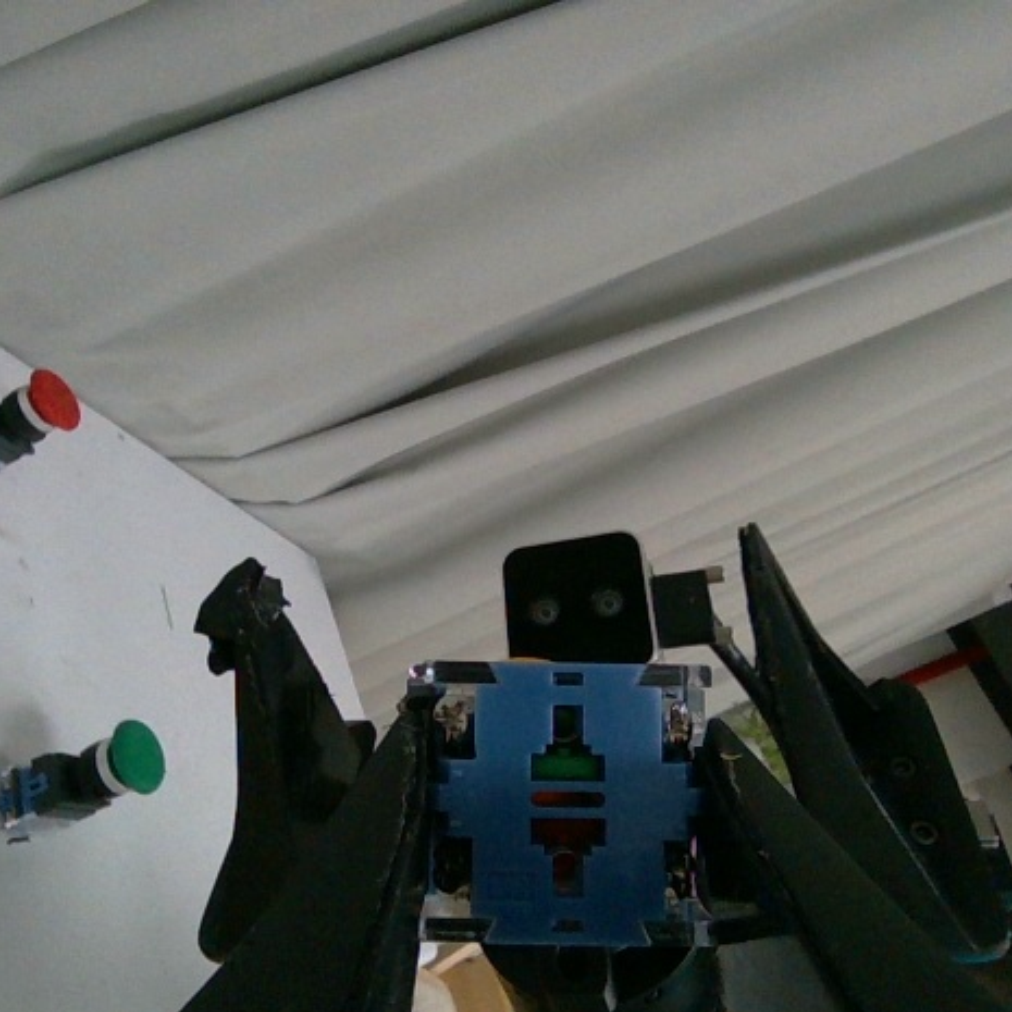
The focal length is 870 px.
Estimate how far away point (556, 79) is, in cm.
49.7
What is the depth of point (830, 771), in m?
0.15
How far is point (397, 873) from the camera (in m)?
0.07
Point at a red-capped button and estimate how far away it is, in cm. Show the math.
Pixel: (51, 397)
Opposite edges: (31, 378), (77, 424)
Size in pixels = sqrt((77 - 31)**2 + (424 - 378)**2) = 65 px
Physical size ~ 3.4 cm
Depth = focal length * physical size / size in pixels = 870 * 3.4 / 65 = 45.5 cm
